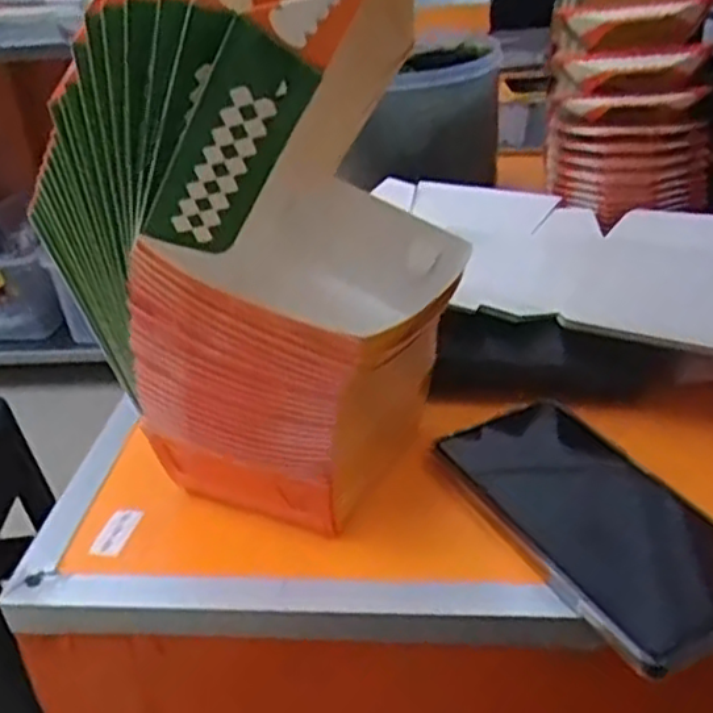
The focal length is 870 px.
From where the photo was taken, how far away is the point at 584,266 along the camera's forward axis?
0.604 meters

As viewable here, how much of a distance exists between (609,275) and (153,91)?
37.1 centimetres

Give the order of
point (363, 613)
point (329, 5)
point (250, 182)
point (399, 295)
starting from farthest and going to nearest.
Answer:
point (399, 295) → point (363, 613) → point (250, 182) → point (329, 5)

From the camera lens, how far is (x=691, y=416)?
17.66 inches

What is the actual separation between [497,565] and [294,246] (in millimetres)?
196

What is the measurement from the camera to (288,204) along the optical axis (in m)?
0.458

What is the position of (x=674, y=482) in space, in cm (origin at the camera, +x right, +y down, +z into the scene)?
(16.8, 6.6, 46.2)

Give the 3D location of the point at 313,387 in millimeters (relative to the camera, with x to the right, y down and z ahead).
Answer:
(-17, 12, 350)

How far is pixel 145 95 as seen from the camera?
323mm

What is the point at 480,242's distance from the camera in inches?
25.62

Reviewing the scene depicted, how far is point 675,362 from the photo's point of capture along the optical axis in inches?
17.40

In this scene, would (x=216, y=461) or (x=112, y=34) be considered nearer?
(x=112, y=34)

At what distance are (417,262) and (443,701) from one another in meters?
0.243

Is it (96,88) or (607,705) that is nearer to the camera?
(96,88)

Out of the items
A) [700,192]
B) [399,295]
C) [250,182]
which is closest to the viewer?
[250,182]

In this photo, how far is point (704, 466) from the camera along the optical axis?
452 mm

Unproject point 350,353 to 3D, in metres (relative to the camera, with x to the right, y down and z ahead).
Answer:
(-0.002, -0.001, 0.335)

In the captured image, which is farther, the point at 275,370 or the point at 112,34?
the point at 275,370

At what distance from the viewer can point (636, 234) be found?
56.2cm

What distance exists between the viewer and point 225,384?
373 mm

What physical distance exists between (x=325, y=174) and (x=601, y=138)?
225mm

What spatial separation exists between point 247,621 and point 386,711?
15.6 cm

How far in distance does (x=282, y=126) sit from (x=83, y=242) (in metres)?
0.117
